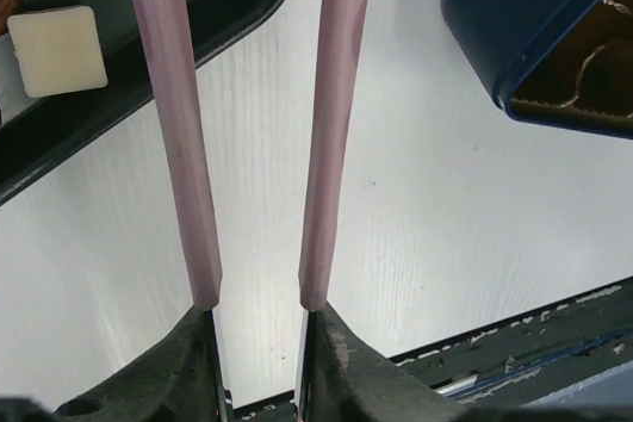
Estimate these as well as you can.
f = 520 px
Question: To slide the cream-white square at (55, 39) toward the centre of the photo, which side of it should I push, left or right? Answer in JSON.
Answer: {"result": "left"}

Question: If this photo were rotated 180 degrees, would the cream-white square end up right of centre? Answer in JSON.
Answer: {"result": "yes"}

